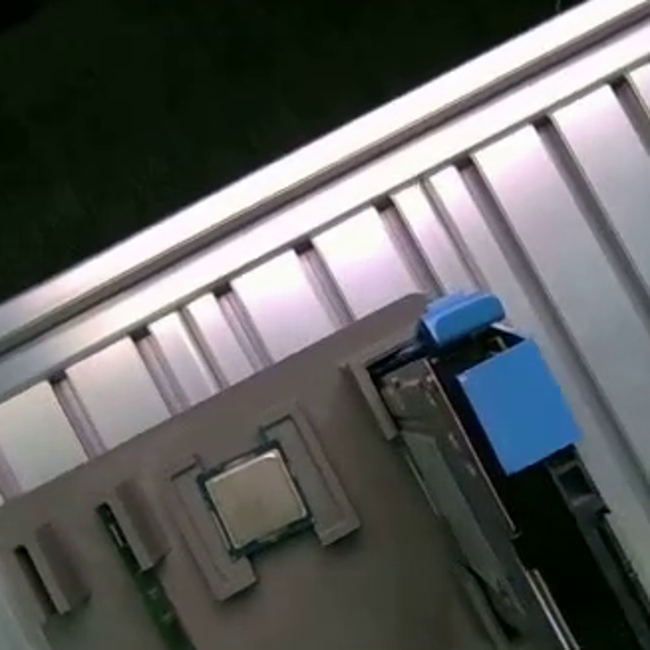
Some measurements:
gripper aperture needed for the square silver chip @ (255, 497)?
Around 0.033m

